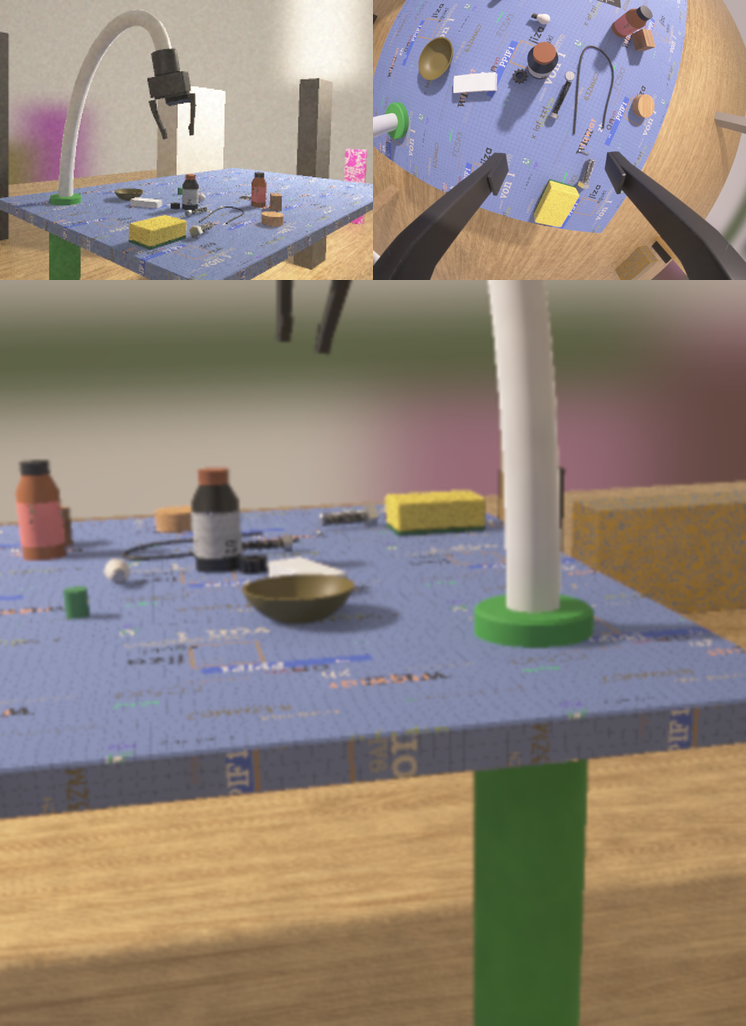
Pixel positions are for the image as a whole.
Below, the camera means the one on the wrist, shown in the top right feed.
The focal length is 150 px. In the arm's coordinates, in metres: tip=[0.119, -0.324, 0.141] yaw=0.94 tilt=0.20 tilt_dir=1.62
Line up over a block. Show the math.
Block: at (475, 83)
Where the gripper would land: (539, 121)
Gap right in the image ~ -0.119 m
Gap up in the image ~ 0.079 m
Image right, in the arm's axes = (cos(yaw), sin(yaw)) = (cos(0.94), sin(0.94)) = (0.590, 0.808)
Image up, in the arm's axes = (-sin(yaw), cos(yaw)) = (-0.808, 0.590)
Move = gap right * image right + gap up * image up = -0.119 * (0.590, 0.808) + 0.079 * (-0.808, 0.590) = (-0.134, -0.050) m
Target = tip + move = (0.119, -0.324) + (-0.134, -0.050) = (-0.015, -0.374) m
Distance to move = sqrt((-0.134)**2 + (-0.050)**2) = 0.143 m
Lined up already (within 0.02 m)? 0.143 >= 0.02, so no
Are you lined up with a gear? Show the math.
Gear: at (517, 73)
Where the gripper would land: (539, 121)
Gap right in the image ~ -0.040 m
Gap up in the image ~ 0.092 m
Image right, in the arm's axes = (cos(yaw), sin(yaw)) = (cos(0.94), sin(0.94)) = (0.590, 0.808)
Image up, in the arm's axes = (-sin(yaw), cos(yaw)) = (-0.808, 0.590)
Move = gap right * image right + gap up * image up = -0.040 * (0.590, 0.808) + 0.092 * (-0.808, 0.590) = (-0.098, 0.022) m
Target = tip + move = (0.119, -0.324) + (-0.098, 0.022) = (0.021, -0.302) m
Distance to move = sqrt((-0.098)**2 + 0.022**2) = 0.100 m
Lined up (within 0.02 m)? 0.100 >= 0.02, so no
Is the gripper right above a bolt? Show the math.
Bolt: at (561, 100)
Where the gripper would land: (539, 121)
Gap right in the image ~ 0.041 m
Gap up in the image ~ 0.040 m
Image right, in the arm's axes = (cos(yaw), sin(yaw)) = (cos(0.94), sin(0.94)) = (0.590, 0.808)
Image up, in the arm's axes = (-sin(yaw), cos(yaw)) = (-0.808, 0.590)
Move = gap right * image right + gap up * image up = 0.041 * (0.590, 0.808) + 0.040 * (-0.808, 0.590) = (-0.008, 0.057) m
Target = tip + move = (0.119, -0.324) + (-0.008, 0.057) = (0.111, -0.267) m
Distance to move = sqrt((-0.008)**2 + 0.057**2) = 0.058 m
Lined up (within 0.02 m)? 0.058 >= 0.02, so no
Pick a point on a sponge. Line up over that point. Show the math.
Sponge: at (555, 204)
Where the gripper would land: (539, 121)
Gap right in the image ~ 0.024 m
Gap up in the image ~ -0.169 m
Image right, in the arm's axes = (cos(yaw), sin(yaw)) = (cos(0.94), sin(0.94)) = (0.590, 0.808)
Image up, in the arm's axes = (-sin(yaw), cos(yaw)) = (-0.808, 0.590)
Move = gap right * image right + gap up * image up = 0.024 * (0.590, 0.808) + (-0.169) * (-0.808, 0.590) = (0.151, -0.080) m
Target = tip + move = (0.119, -0.324) + (0.151, -0.080) = (0.270, -0.404) m
Distance to move = sqrt(0.151**2 + (-0.080)**2) = 0.171 m
Lined up already (within 0.02 m)? 0.171 >= 0.02, so no
